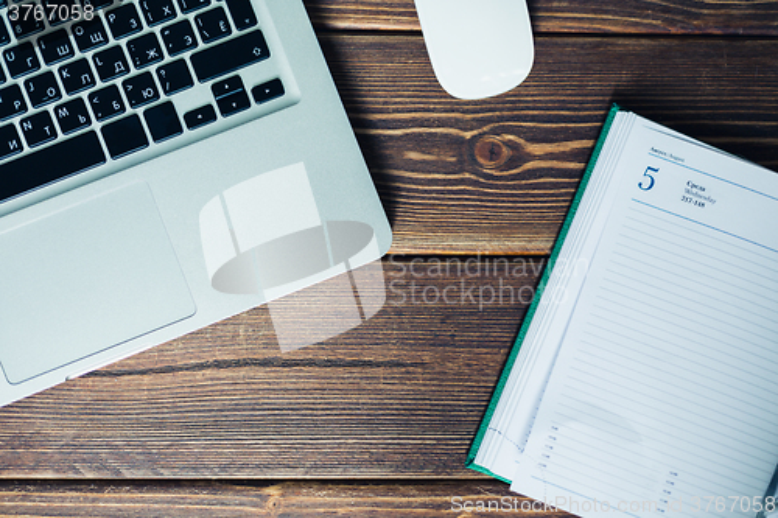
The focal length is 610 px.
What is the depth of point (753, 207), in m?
0.329
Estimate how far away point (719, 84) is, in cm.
35.2
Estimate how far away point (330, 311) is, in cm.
35.2
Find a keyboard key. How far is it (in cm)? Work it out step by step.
Position in the image: (229, 56)
Edge pixels: (195, 69), (265, 42)
Span in pixels = √((265 - 195)² + (69 - 42)²) = 75 px
Actual span ≈ 3.6 cm
Depth = focal length · actual span / span in pixels = 610 · 3.6 / 75 = 29.3 cm
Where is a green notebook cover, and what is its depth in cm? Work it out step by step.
Position in the image: (537, 301)
Edge pixels: (472, 469), (615, 105)
Span in pixels = √((615 - 472)² + (469 - 105)²) = 391 px
Actual span ≈ 22.3 cm
Depth = focal length · actual span / span in pixels = 610 · 22.3 / 391 = 34.8 cm
